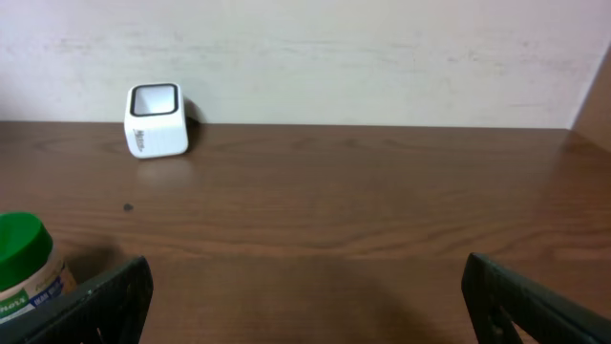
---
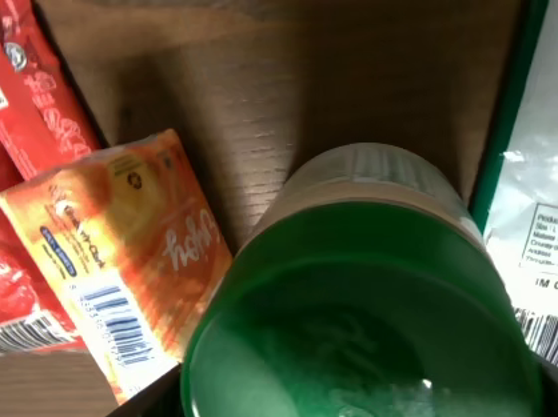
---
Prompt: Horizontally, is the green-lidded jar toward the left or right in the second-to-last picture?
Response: left

